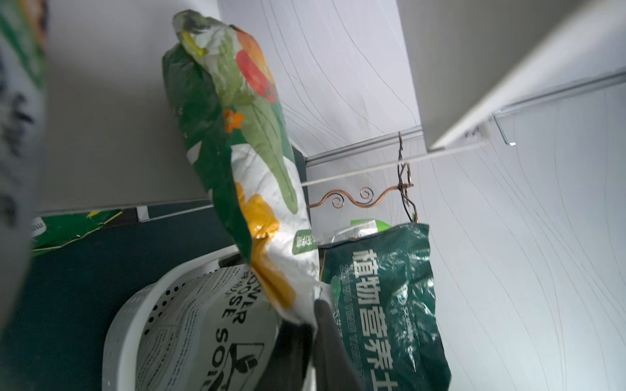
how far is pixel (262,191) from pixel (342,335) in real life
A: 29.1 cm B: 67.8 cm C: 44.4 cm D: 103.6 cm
A
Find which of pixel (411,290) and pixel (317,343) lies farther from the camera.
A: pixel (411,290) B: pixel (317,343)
A
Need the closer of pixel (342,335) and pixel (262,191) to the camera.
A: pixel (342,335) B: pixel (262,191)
B
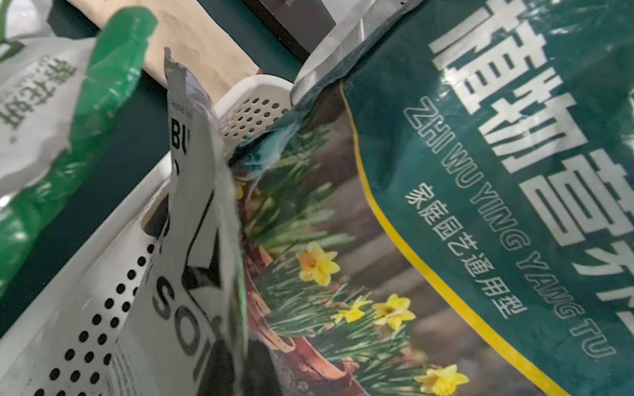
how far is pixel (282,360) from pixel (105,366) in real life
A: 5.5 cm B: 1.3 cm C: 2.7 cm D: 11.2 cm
D
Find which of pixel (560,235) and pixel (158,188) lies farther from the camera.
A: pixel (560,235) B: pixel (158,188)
B
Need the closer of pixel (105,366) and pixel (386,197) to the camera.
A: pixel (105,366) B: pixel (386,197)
B
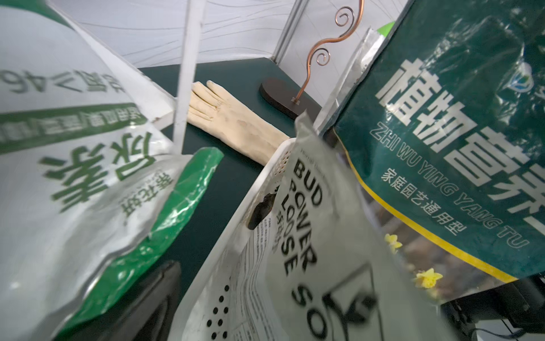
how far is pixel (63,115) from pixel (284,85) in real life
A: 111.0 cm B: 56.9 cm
B
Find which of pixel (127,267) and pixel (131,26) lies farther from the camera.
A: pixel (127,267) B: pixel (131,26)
B
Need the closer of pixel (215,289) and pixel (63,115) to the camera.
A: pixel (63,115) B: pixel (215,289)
A
